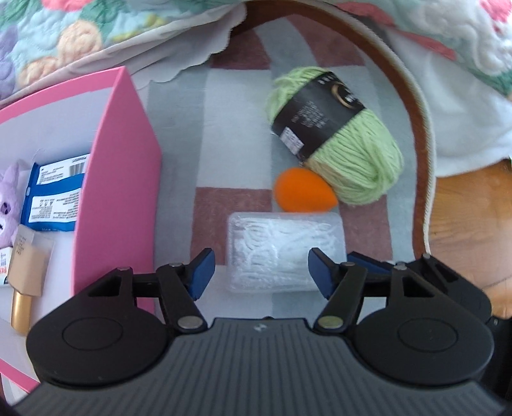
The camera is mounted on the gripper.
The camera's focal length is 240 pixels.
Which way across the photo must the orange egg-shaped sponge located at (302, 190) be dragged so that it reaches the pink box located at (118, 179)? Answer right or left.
left
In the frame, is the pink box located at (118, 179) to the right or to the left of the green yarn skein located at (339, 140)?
left
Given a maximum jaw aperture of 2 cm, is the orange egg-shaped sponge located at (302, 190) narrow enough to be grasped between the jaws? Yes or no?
No
